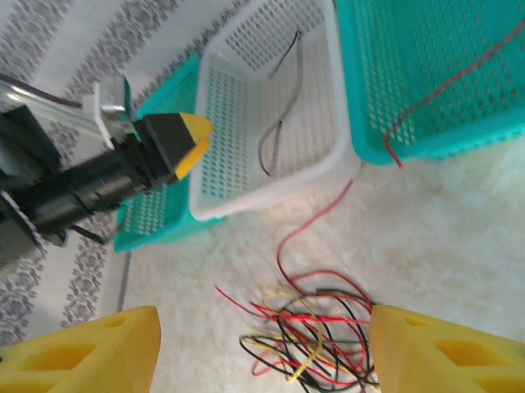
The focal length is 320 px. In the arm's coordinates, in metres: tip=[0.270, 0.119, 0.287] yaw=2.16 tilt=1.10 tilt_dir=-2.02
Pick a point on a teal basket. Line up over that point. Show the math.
Teal basket: pixel (404, 47)
Where the gripper would land: (491, 335)
Gap right in the picture ≈ -0.004 m
Gap up in the picture ≈ 0.337 m
Picture right, in the arm's axes = (cos(yaw), sin(yaw)) = (cos(2.16), sin(2.16)) = (-0.556, 0.831)
Picture up, in the arm's axes = (-sin(yaw), cos(yaw)) = (-0.831, -0.556)
Move = gap right × picture right + gap up × picture up = -0.004 × (-0.556, 0.831) + 0.337 × (-0.831, -0.556) = (-0.278, -0.191) m
Goal = tip + move = (0.270, 0.119) + (-0.278, -0.191) = (-0.008, -0.072) m
Distance to move = √((-0.278)² + (-0.191)²) = 0.337 m
Lined up to begin with (within 0.02 m)? 0.337 ≥ 0.02, so no
